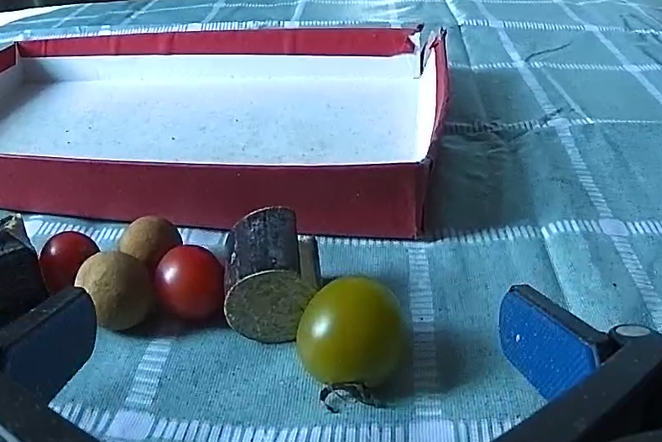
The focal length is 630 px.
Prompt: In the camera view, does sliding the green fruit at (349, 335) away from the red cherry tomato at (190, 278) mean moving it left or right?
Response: right

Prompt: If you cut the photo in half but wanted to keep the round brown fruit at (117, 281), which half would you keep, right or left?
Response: left

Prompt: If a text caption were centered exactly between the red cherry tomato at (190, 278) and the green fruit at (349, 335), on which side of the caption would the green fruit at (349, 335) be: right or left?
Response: right

